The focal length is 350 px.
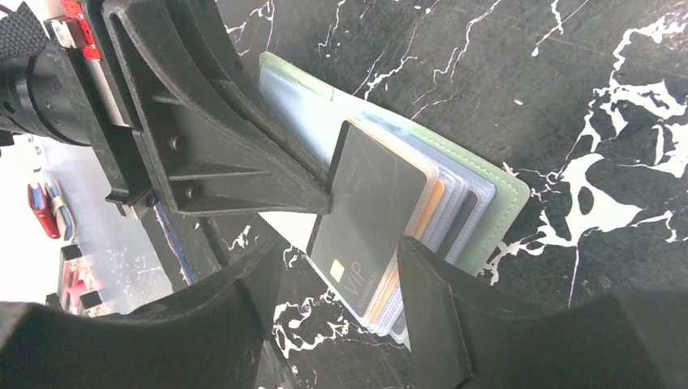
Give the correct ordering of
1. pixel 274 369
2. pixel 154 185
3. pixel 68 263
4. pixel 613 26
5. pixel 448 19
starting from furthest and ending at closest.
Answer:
pixel 68 263
pixel 274 369
pixel 154 185
pixel 448 19
pixel 613 26

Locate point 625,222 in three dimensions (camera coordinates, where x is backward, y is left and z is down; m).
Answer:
(-0.118, -0.095, 0.008)

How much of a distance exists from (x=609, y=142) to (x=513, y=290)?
0.223 feet

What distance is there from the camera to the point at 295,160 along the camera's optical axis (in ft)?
0.573

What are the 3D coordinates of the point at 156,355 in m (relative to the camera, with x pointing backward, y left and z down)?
(-0.055, 0.029, 0.025)

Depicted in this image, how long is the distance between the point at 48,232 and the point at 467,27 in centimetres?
88.0

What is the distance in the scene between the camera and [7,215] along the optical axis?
809mm

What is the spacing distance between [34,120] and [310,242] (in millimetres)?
147

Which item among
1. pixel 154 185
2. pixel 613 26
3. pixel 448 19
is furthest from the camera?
pixel 154 185

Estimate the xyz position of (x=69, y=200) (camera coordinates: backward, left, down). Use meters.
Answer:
(-0.670, 0.530, 0.005)

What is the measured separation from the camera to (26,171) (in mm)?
771

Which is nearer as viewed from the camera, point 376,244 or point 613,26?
point 613,26

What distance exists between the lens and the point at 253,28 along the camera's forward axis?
0.221 m

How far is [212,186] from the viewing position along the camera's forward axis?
185mm

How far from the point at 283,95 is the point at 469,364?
0.164 metres

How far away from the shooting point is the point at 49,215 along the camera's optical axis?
0.689 meters

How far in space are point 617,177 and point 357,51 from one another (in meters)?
0.122

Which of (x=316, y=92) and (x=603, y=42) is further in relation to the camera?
(x=316, y=92)

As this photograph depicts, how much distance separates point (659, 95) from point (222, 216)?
0.918 feet

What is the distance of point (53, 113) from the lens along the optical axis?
0.161 metres

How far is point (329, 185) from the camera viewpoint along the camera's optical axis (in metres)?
0.182

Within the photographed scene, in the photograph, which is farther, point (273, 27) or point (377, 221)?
point (273, 27)

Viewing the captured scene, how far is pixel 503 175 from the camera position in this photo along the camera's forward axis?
0.138 meters
